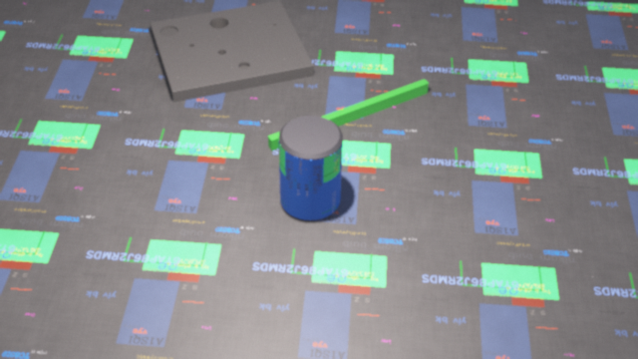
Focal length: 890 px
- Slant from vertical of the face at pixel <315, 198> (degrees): 0
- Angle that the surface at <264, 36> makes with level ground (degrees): 0
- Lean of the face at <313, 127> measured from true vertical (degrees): 90
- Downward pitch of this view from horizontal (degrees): 45
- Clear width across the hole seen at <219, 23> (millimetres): 28
